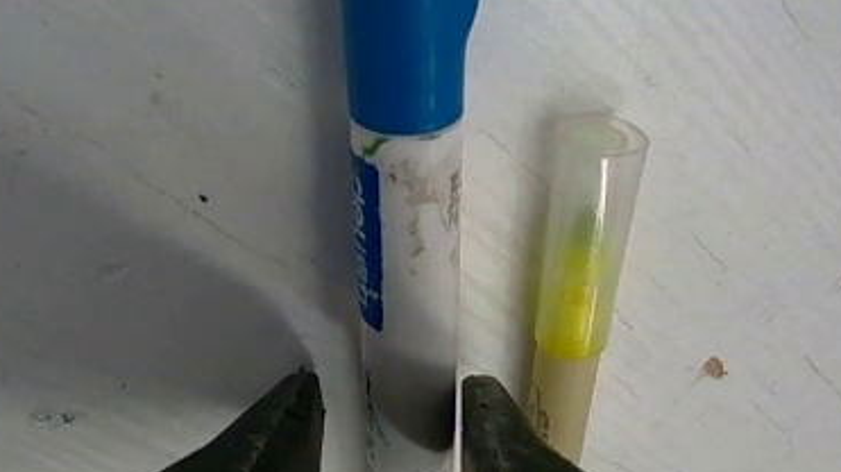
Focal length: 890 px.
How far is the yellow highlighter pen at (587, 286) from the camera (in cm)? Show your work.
Real size ≈ 1.2 cm
Opposite edges: (542, 277), (615, 292)
Size in the image = sqrt((615 - 542)^2 + (292 - 277)^2) = 75 px
Distance from the camera = focal length * real size / size in the image = 890 * 1.2 / 75 = 14.2 cm
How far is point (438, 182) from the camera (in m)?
0.116
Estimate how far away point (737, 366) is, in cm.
17.5
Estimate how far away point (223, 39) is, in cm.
11.1
